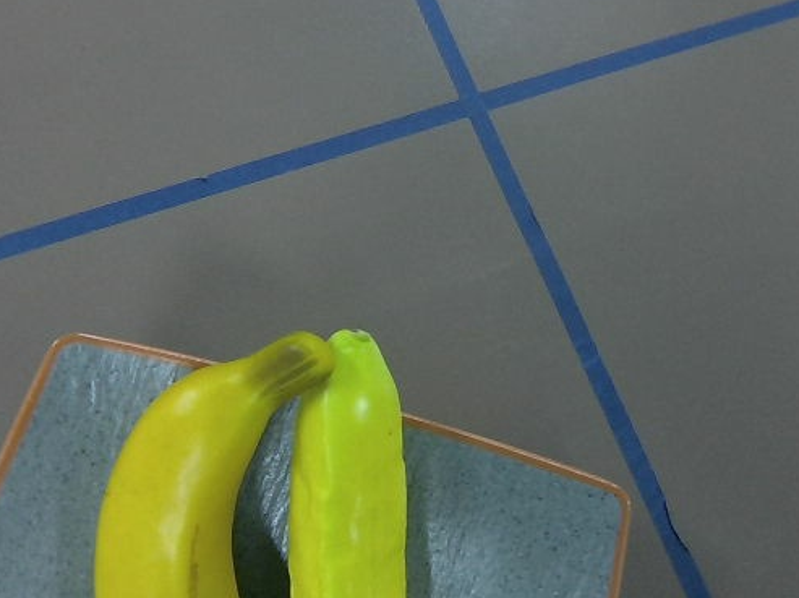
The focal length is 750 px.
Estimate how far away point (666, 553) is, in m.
0.331
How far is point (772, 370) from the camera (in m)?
0.361
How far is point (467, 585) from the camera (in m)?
0.267
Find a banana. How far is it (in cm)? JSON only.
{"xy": [347, 488], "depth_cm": 23.4}
